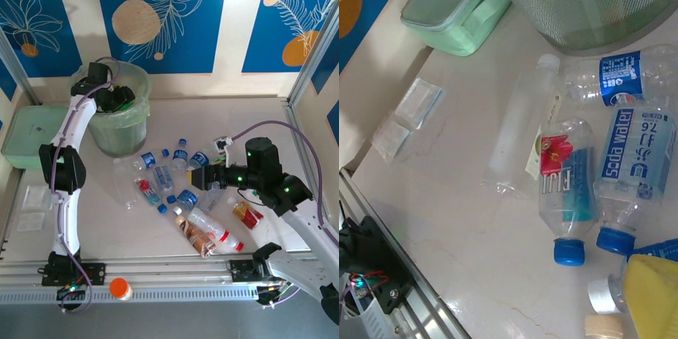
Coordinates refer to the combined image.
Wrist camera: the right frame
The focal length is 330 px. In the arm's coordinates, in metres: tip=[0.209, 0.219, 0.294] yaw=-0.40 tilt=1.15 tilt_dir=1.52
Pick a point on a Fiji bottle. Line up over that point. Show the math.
Fiji bottle: pixel (565, 190)
Where the gripper would land: (664, 329)
Offset right in the image ≈ -0.047 m
Offset up in the image ≈ 0.128 m
Image right, in the arm's axes = (cos(yaw), sin(yaw)) = (cos(-0.40), sin(-0.40)) = (0.921, -0.389)
Image up, in the arm's axes = (-sin(yaw), cos(yaw)) = (0.389, 0.921)
Move = offset right × image right + offset up × image up = -0.047 × (0.921, -0.389) + 0.128 × (0.389, 0.921) = (0.007, 0.136) m
Goal = tip + move = (0.209, 0.219) + (0.007, 0.136) = (0.216, 0.355) m
Distance to move = √(0.007² + 0.136²) = 0.136 m
Already lined up (within 0.02 m)? 0.136 ≥ 0.02, so no
